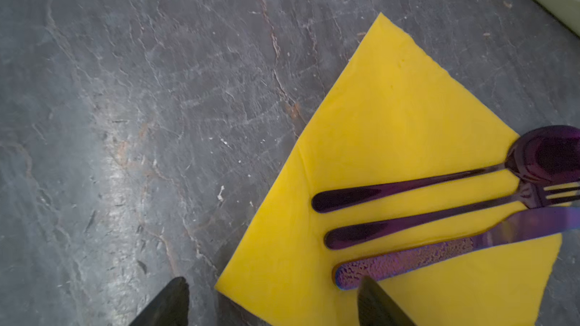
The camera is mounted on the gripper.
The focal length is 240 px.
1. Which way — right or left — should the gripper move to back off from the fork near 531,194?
left
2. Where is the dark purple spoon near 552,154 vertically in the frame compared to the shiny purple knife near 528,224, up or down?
up
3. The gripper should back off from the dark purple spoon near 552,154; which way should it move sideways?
left
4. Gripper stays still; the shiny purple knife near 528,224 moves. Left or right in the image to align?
left
